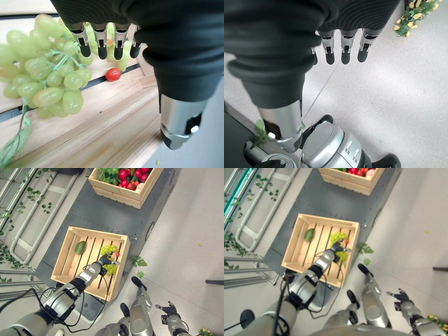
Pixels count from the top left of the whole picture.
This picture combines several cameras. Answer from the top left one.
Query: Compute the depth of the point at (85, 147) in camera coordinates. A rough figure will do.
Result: 6in
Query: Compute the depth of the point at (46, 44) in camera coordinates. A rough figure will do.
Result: 6in
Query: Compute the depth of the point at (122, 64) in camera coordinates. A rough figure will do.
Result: 10in
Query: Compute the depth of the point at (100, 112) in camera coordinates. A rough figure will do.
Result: 9in
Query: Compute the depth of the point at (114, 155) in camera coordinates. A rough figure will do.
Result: 5in
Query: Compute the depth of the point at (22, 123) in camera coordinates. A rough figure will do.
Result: 6in
